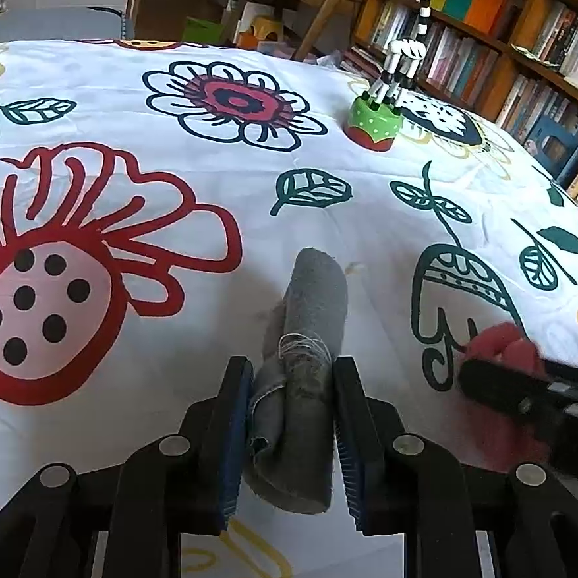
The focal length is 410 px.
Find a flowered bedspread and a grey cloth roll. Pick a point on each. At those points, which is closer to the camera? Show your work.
Flowered bedspread: at (111, 213), depth: about 18.9 cm
Grey cloth roll: at (290, 409), depth: about 10.7 cm
Comparison: 10.7 < 18.9
Answer: grey cloth roll
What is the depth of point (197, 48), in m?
0.381
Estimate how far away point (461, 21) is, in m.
1.166
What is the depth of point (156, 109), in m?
0.271
